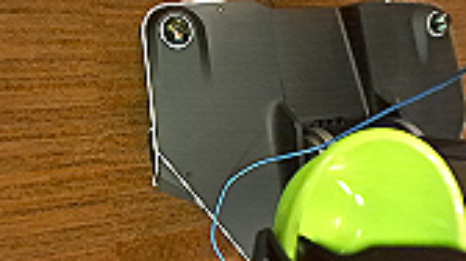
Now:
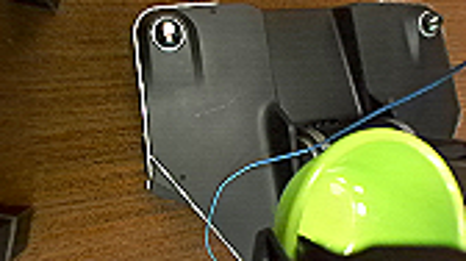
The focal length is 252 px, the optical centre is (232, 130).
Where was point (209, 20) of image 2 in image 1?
[217, 18]
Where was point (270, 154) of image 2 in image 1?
[277, 151]
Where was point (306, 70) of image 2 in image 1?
[313, 69]
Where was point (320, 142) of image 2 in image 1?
[326, 142]
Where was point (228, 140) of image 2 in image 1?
[235, 138]
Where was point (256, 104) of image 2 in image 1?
[263, 102]
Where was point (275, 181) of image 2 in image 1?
[281, 179]
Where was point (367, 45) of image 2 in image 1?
[375, 45]
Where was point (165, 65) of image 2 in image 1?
[173, 62]
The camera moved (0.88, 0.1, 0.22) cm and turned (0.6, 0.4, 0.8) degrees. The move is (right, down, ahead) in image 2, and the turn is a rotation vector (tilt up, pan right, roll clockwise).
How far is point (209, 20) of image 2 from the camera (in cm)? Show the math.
Same point in image 1: (217, 18)
Lens distortion: small
Without the rotation = (217, 18) rotated by (-0.6, -0.4, -0.8) degrees = (214, 21)
Parallax in x = 214 − 209 = 5 px, too small to triangulate
Depth ≈ 43.9 cm
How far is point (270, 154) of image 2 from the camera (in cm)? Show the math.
Same point in image 1: (277, 151)
Lens distortion: small
Without the rotation = (277, 151) rotated by (-0.6, -0.4, -0.8) degrees = (276, 153)
Parallax in x = 276 − 270 = 6 px, too small to triangulate
Depth ≈ 42.2 cm
